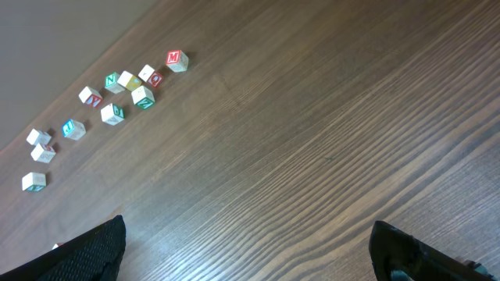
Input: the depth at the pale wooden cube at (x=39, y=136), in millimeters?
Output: Somewhere near 579 millimeters.
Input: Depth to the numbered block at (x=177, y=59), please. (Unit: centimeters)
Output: 49.5 centimeters or so.
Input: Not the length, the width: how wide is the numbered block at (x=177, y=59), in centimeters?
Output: Close to 4.4 centimeters.
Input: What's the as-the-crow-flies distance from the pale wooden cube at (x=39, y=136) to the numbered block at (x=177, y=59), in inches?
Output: The distance is about 15.1 inches.
